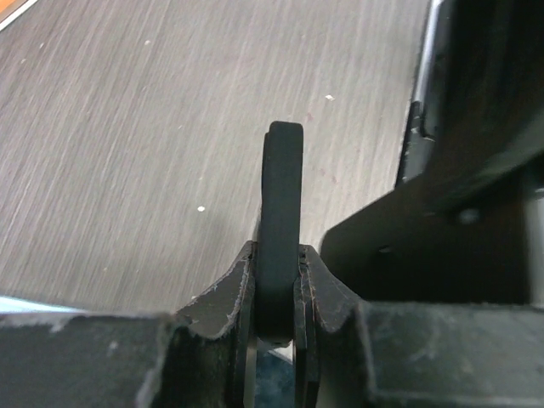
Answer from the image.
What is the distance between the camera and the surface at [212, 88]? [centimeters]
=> 37.2 cm
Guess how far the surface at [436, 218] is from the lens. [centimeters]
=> 13.5 cm
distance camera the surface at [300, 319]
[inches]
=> 3.3 in
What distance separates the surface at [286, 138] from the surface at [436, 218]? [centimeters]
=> 6.4 cm
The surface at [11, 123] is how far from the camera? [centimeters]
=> 32.2 cm
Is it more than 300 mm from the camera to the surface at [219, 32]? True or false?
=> true
